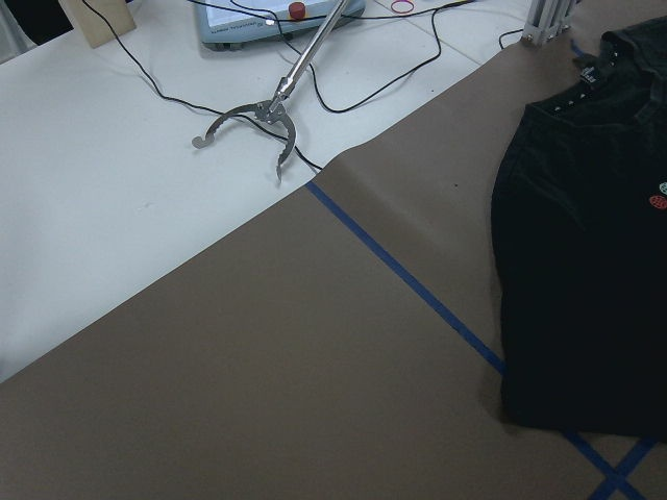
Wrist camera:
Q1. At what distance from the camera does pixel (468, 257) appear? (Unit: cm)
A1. 48.9 centimetres

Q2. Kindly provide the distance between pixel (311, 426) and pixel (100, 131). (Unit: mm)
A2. 614 millimetres

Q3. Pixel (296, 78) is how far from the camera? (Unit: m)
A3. 0.764 metres

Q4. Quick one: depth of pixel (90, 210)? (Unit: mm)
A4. 693 millimetres

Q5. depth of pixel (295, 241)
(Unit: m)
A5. 0.514 metres

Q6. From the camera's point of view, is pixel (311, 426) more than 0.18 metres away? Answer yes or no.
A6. Yes

